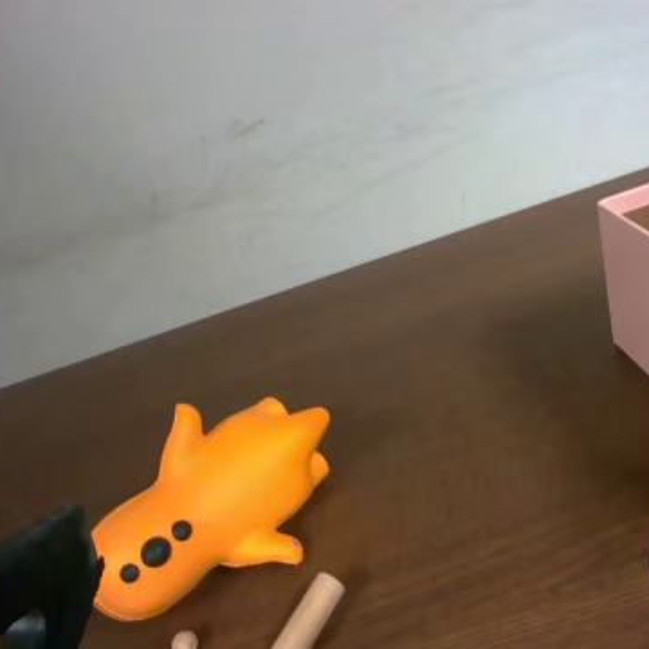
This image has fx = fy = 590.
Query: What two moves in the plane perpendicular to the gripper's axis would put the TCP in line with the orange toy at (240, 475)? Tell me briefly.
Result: Move 7.4 cm to the left and 13.5 cm down.
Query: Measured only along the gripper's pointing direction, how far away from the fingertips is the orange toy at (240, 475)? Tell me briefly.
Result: Looks like 17.3 cm.
